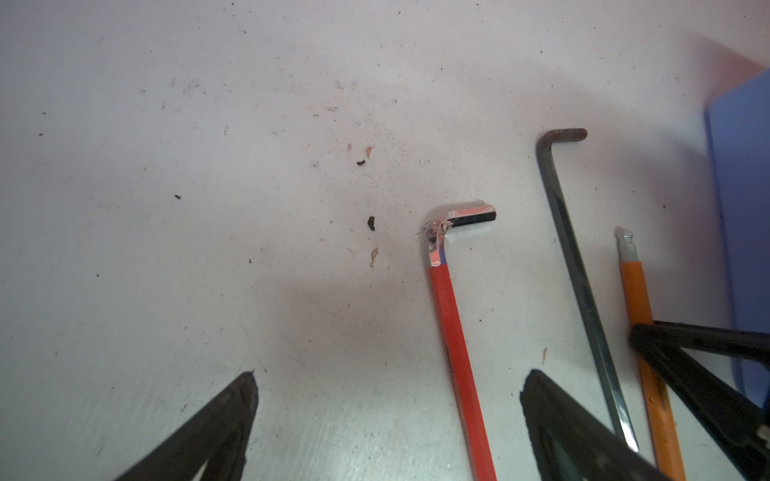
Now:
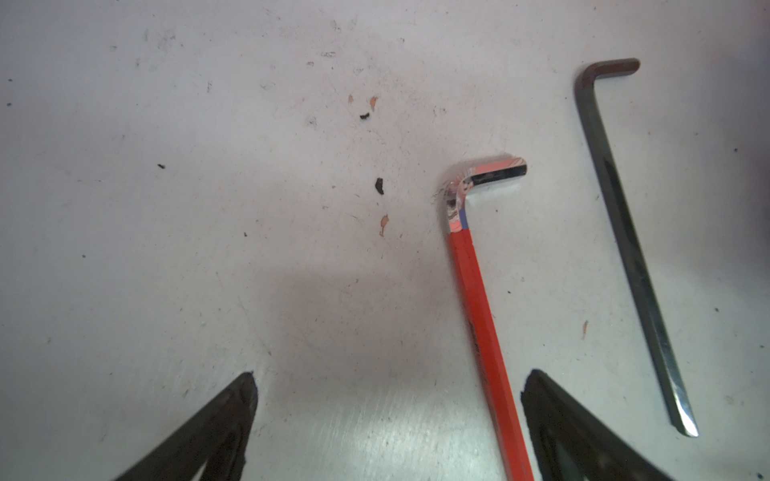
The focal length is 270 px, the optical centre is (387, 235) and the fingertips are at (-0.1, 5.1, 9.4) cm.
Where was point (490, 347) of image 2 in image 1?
[463, 368]
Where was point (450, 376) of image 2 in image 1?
[428, 395]
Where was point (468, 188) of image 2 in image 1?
[447, 228]
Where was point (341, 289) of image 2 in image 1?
[333, 313]
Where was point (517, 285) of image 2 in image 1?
[487, 315]
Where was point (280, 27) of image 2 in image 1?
[292, 84]
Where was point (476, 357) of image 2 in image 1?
[451, 378]
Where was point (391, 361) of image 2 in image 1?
[375, 380]
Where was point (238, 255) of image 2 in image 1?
[242, 279]
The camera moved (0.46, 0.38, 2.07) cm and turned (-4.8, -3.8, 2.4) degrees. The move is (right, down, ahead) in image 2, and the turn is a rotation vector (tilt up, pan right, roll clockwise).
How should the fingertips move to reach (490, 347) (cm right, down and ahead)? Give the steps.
Match in image 1: (463, 368)
Lens distortion: small
With the camera's turn undone = (463, 368) rotated by (4.8, 3.8, -2.4) degrees = (485, 340)
Parallax in y = 340 - 347 = -7 px, too small to triangulate
Depth by eye ≈ 13.0 cm
Right of the camera ≈ 5.0 cm
Down from the camera ≈ 5.0 cm
Offset = (right, down, depth) - fingertips = (5.0, 5.0, 13.0) - (-0.1, 5.1, 9.4) = (5.1, -0.1, 3.6) cm
Between the fingers? no
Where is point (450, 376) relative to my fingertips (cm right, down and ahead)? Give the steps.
Match in image 1: (428, 395)
Lens distortion: small, but non-square pixels can throw off triangulation
Depth by eye ≈ 13.5 cm
Right of the camera ≈ 3.2 cm
Down from the camera ≈ 6.6 cm
Offset = (right, down, depth) - fingertips = (3.2, 6.6, 13.5) - (-0.1, 5.1, 9.4) = (3.3, 1.5, 4.1) cm
Between the fingers? no
